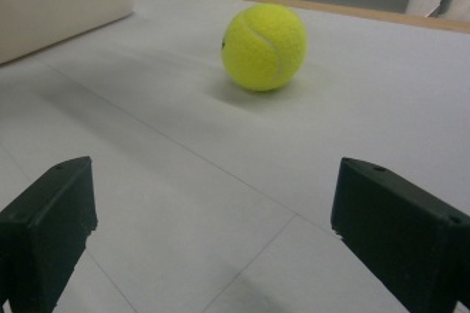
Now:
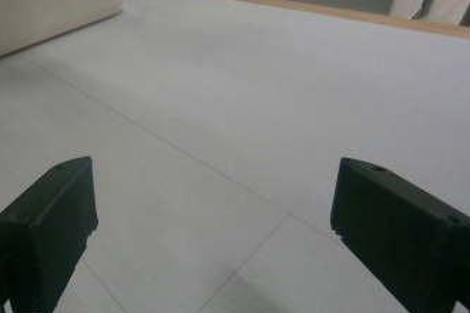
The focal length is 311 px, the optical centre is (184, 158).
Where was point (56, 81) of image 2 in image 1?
[68, 83]
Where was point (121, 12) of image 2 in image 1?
[132, 13]
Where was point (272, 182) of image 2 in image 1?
[280, 182]
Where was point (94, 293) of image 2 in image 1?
[102, 290]
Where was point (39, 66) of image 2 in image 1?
[52, 67]
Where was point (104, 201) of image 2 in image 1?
[113, 199]
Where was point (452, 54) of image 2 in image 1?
[469, 53]
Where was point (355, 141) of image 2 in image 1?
[365, 141]
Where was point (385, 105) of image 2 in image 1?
[397, 105]
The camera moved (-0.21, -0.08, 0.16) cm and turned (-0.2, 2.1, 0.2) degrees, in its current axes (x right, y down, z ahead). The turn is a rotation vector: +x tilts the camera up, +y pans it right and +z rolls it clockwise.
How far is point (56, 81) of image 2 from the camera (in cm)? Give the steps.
In image 1: (68, 83)
Lens distortion: small
With the camera's turn undone = (68, 83) rotated by (0.2, -2.1, -0.2) degrees = (54, 81)
Shift in x = 54 − 56 = -2 px, too small to triangulate
Estimated depth ≈ 30.7 cm
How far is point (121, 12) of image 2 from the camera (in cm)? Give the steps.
In image 1: (132, 13)
Lens distortion: small
With the camera's turn undone = (132, 13) rotated by (0.2, -2.1, -0.2) degrees = (120, 11)
Shift in x = 120 − 121 = -1 px, too small to triangulate
Estimated depth ≈ 45.8 cm
